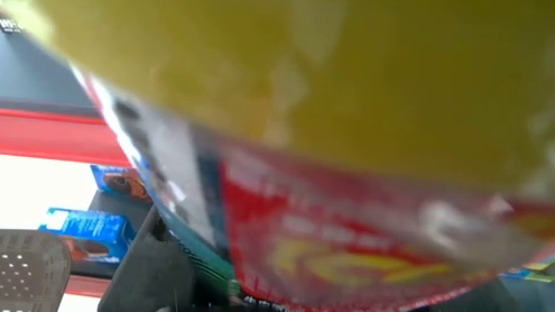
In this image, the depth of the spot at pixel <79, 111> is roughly 265 mm.
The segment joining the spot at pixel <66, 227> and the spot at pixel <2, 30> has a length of 291 mm.
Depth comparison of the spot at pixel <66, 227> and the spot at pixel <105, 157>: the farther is the spot at pixel <66, 227>.
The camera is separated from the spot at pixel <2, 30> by 315 mm.
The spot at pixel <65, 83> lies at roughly 281 mm from the camera.
